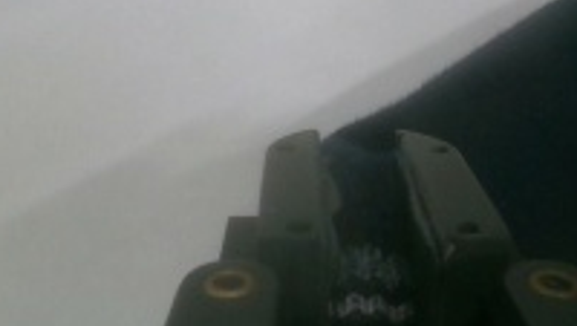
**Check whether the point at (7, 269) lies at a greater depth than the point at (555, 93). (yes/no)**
no

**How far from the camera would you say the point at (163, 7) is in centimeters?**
15.3

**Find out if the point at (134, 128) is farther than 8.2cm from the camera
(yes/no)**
yes

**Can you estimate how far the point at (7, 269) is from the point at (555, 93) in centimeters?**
14.2

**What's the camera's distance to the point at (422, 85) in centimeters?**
16.1

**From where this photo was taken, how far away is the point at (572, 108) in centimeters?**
16.9

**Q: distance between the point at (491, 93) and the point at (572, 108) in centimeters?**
2.4

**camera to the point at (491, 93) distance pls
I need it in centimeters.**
16.6

